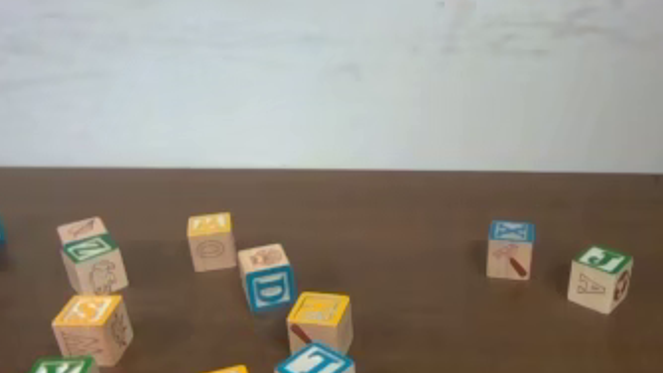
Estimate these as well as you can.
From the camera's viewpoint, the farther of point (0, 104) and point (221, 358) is point (0, 104).
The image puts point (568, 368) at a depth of 35.5 centimeters.
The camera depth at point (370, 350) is 38.7 centimeters.
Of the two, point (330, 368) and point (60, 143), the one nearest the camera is point (330, 368).
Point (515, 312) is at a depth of 41.2 centimeters.
